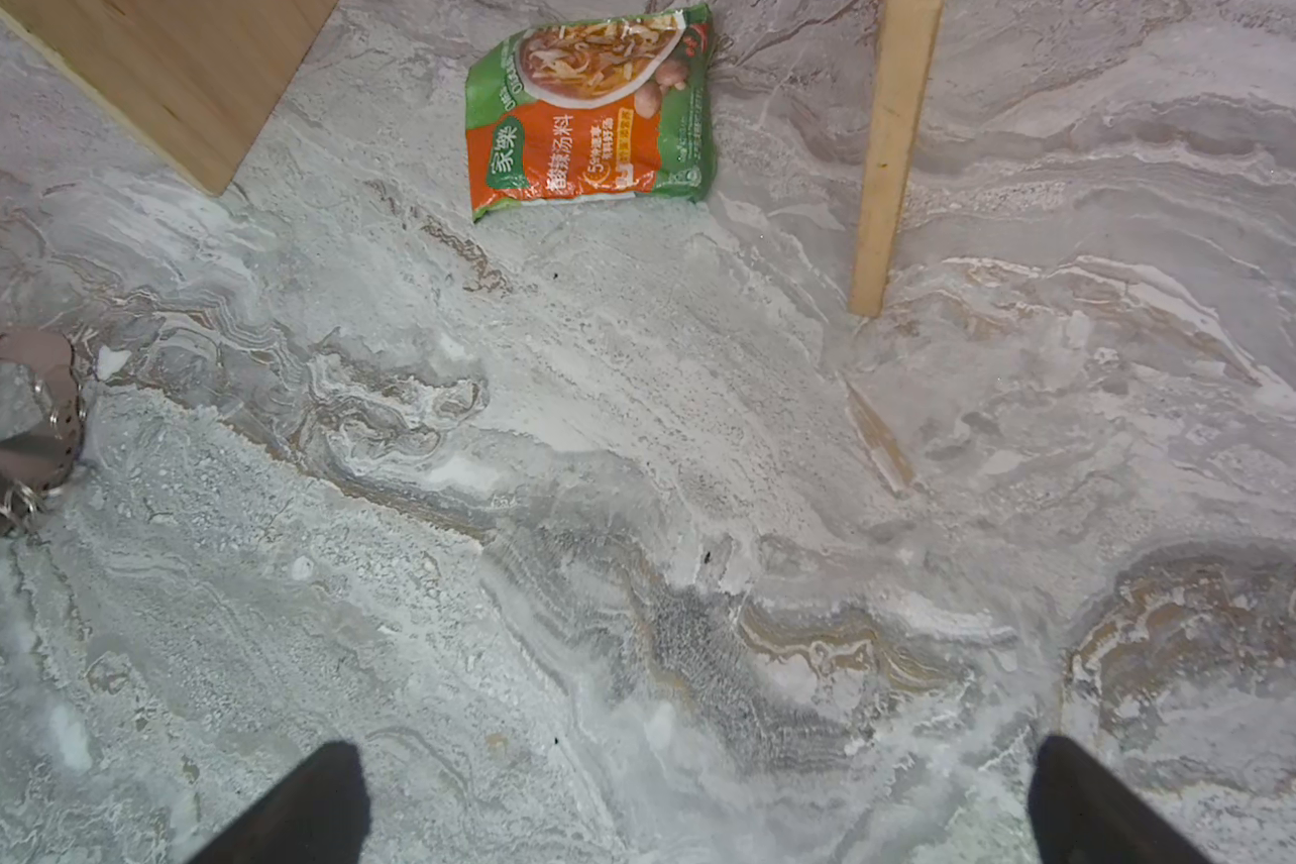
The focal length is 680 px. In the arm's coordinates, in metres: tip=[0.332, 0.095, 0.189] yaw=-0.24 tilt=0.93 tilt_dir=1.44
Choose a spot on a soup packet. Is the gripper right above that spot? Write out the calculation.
Soup packet: at (591, 113)
Where the gripper would land: (754, 755)
Offset right in the image ≈ -0.070 m
Offset up in the image ≈ 0.288 m
Image right, in the arm's axes = (cos(yaw), sin(yaw)) = (cos(-0.24), sin(-0.24)) = (0.971, -0.238)
Image up, in the arm's axes = (-sin(yaw), cos(yaw)) = (0.238, 0.971)
Move = offset right * image right + offset up * image up = -0.070 * (0.971, -0.238) + 0.288 * (0.238, 0.971) = (0.001, 0.296) m
Target = tip + move = (0.332, 0.095) + (0.001, 0.296) = (0.333, 0.391) m
Length of the move = sqrt(0.001^2 + 0.296^2) = 0.296 m
Lined up (within 0.02 m)? 0.296 >= 0.02, so no
